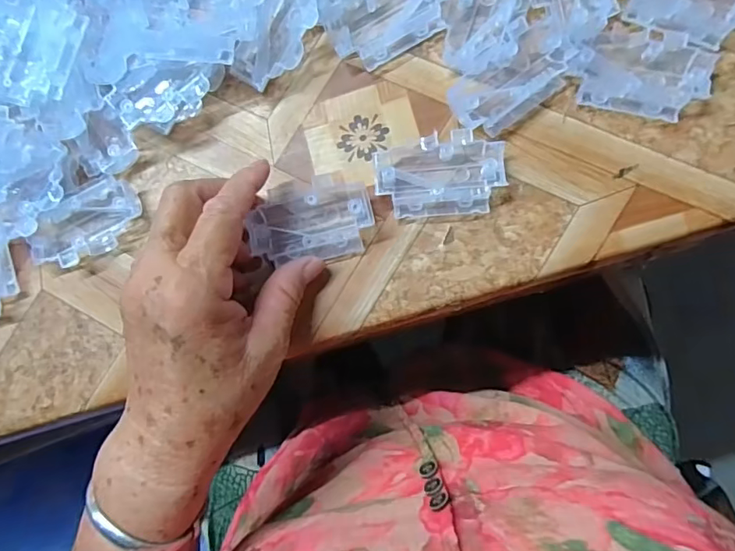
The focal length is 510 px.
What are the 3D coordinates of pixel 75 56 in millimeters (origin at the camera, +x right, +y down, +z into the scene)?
(-166, -124, 271)

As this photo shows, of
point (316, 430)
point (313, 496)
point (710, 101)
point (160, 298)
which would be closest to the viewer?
point (160, 298)

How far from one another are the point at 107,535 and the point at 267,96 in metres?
0.241

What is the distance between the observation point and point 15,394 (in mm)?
298

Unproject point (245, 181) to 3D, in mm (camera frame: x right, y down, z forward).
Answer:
(-61, -47, 249)

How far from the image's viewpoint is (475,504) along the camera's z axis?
27.3 centimetres

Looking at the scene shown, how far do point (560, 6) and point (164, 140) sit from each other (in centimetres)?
24.0

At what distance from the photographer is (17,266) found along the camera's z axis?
11.61 inches

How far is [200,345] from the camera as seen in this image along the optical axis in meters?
0.223

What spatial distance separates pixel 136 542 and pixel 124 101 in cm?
22.6

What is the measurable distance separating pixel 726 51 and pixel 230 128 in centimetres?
27.4

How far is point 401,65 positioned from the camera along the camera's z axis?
288mm

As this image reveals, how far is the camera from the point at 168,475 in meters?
0.231

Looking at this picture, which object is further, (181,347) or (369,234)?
(369,234)

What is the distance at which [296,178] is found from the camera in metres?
0.293

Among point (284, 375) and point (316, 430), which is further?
point (284, 375)

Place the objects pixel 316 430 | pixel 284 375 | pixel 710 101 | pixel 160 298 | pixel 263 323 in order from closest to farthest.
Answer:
pixel 160 298, pixel 263 323, pixel 710 101, pixel 316 430, pixel 284 375

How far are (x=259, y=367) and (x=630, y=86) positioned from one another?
0.235 m

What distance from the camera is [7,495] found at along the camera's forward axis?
0.674 m

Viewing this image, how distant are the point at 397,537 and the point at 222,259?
0.161m

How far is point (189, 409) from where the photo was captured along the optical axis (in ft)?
0.737

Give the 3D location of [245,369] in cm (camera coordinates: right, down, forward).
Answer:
(-5.7, 4.2, 23.7)

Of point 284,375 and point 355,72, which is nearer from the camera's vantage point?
point 355,72
